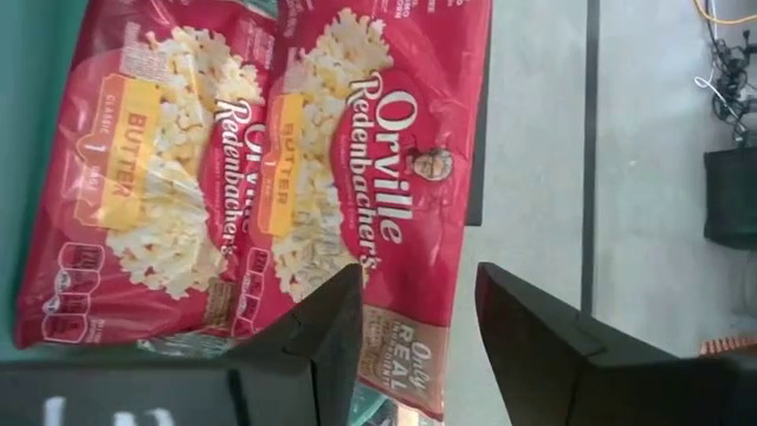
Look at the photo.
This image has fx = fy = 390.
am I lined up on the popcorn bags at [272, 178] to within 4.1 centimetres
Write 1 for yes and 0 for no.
0
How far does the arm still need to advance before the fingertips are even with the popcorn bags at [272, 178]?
62 millimetres from the fingertips.
